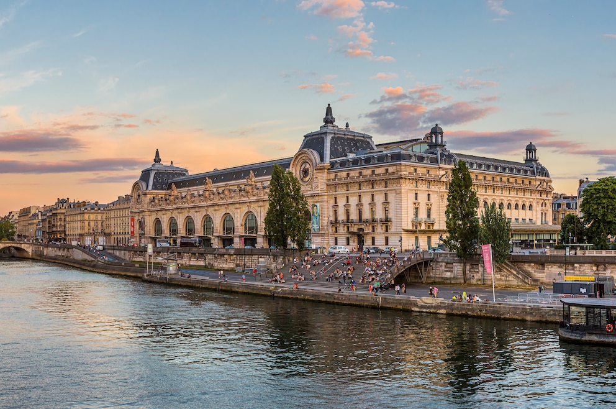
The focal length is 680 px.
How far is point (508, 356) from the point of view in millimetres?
47594

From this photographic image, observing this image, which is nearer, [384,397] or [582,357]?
[384,397]

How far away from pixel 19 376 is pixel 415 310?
3784cm

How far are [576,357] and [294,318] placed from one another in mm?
27550

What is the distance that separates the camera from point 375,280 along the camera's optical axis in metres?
79.8

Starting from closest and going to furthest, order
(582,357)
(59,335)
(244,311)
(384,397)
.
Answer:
(384,397) < (582,357) < (59,335) < (244,311)

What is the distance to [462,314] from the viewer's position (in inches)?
2532

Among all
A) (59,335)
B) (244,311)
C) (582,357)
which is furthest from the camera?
(244,311)

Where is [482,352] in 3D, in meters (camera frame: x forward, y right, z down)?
(49.09, 12.65, 10.72)

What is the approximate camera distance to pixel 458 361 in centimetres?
4672

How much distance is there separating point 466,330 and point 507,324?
15.6 feet

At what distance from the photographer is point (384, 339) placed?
5409cm

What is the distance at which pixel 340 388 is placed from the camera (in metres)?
40.5

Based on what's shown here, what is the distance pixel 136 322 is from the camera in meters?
65.2

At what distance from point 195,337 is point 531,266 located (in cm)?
4122

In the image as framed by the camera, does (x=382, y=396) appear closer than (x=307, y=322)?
Yes

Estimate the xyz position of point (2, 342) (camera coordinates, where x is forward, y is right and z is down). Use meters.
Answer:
(55.28, -24.87, 11.21)

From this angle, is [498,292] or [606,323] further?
[498,292]

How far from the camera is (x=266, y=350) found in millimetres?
51344

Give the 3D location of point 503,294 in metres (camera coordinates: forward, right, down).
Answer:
(71.12, 20.47, 9.47)

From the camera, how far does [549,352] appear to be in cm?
4838

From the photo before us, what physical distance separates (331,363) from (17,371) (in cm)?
2107

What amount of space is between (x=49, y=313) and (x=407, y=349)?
40.7 meters
